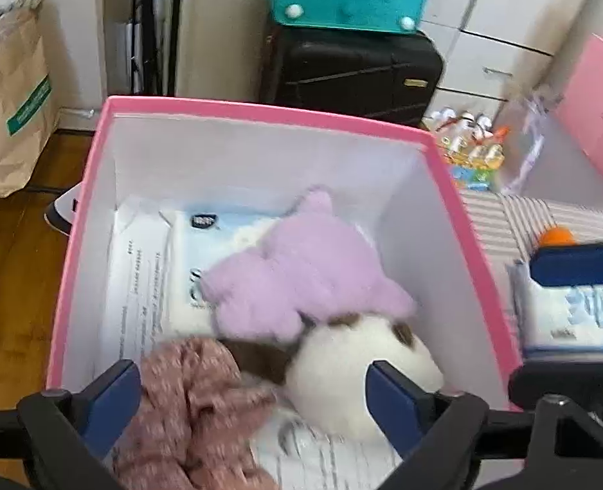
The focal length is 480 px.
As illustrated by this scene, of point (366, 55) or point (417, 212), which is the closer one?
point (417, 212)

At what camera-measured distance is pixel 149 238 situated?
0.321 meters

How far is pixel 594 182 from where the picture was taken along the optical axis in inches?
40.96

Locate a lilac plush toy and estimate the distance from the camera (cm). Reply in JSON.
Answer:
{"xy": [304, 272], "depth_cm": 27.4}

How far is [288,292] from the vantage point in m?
0.269

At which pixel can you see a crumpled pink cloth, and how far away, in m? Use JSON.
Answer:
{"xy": [195, 414], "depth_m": 0.225}

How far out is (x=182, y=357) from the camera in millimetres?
245

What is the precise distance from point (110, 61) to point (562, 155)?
1.218 meters

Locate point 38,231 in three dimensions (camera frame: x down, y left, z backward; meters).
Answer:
(-0.037, 0.629, -1.035)

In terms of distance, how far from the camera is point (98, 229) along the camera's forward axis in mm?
251

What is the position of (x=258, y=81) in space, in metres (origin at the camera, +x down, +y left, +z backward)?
(-0.395, 0.097, -1.111)

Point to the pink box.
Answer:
(92, 221)

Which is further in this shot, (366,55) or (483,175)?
(483,175)

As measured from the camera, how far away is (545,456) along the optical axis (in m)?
0.072

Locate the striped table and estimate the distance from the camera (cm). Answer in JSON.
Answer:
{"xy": [503, 221], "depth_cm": 43.7}

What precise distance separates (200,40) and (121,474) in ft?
3.215

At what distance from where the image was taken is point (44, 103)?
0.905 metres

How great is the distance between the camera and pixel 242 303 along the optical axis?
262 millimetres

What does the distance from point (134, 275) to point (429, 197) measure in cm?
19.6

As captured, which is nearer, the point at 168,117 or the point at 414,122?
the point at 168,117

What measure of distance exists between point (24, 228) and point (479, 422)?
3.863ft
